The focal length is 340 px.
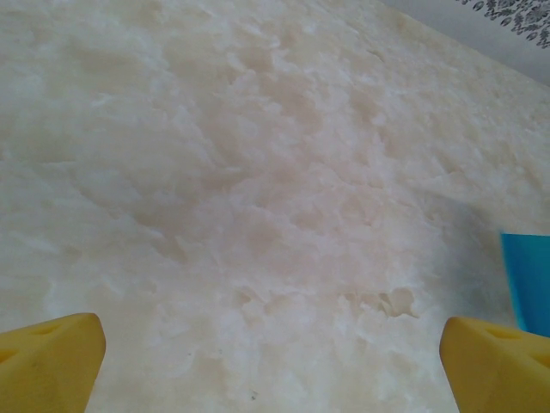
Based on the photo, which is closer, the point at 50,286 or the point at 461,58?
the point at 50,286

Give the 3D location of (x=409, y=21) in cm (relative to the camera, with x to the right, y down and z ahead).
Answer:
(20.7, -27.6, 49.3)

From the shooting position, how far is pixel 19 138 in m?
0.237

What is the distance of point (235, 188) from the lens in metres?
0.287

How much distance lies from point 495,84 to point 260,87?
0.415 meters

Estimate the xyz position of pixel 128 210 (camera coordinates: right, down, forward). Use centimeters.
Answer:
(-10.3, 0.1, 24.7)

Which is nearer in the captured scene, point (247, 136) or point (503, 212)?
point (247, 136)

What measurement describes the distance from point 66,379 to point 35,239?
17.5 centimetres

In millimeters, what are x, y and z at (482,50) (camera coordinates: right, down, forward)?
(357, -266, 559)

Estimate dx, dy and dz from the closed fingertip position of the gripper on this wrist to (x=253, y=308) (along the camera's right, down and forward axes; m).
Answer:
(-0.013, 0.041, 0.162)

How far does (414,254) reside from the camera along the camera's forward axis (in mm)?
336

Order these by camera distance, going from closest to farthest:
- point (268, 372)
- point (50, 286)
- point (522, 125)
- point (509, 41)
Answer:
point (50, 286) < point (268, 372) < point (522, 125) < point (509, 41)

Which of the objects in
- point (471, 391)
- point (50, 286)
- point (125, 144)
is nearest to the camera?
point (471, 391)

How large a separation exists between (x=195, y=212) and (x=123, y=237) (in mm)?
56

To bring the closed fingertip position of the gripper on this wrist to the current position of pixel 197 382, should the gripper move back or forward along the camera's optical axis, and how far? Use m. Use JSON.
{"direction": "forward", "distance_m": 0.130}

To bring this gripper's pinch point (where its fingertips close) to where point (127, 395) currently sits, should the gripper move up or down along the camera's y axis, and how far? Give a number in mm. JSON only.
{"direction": "down", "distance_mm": 81}

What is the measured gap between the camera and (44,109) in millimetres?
250

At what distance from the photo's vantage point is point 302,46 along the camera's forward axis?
15.14 inches

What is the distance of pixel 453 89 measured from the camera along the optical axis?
0.472 m

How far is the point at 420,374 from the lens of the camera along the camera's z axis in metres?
0.290

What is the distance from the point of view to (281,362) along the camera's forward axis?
0.818 ft

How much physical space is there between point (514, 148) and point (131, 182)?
51.1cm

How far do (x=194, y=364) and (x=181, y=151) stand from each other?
0.534ft

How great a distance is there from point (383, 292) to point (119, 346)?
220 mm

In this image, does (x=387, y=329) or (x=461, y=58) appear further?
(x=461, y=58)

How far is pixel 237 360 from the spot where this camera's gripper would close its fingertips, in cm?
16.3

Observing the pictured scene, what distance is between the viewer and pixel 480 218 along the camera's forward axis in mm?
395
